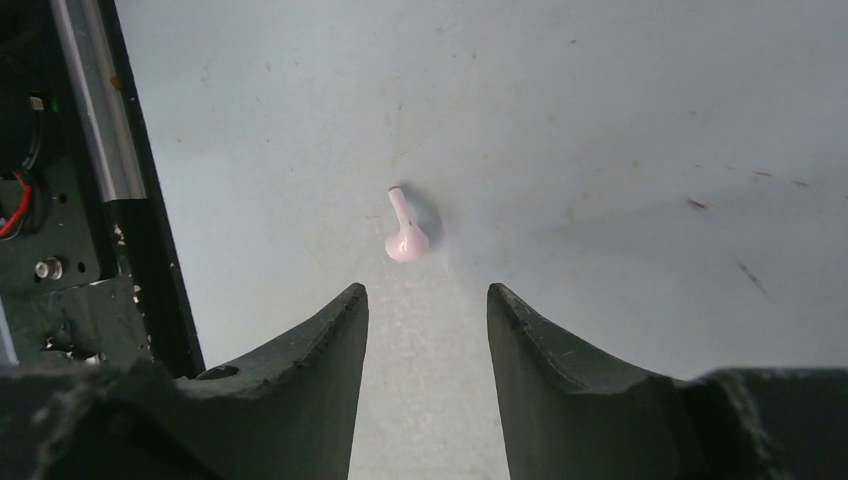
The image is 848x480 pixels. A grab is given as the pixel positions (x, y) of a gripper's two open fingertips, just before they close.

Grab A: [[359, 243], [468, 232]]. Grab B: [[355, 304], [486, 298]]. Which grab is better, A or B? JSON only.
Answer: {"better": "A", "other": "misses"}

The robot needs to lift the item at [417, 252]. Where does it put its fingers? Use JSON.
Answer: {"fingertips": [[390, 286], [433, 162]]}

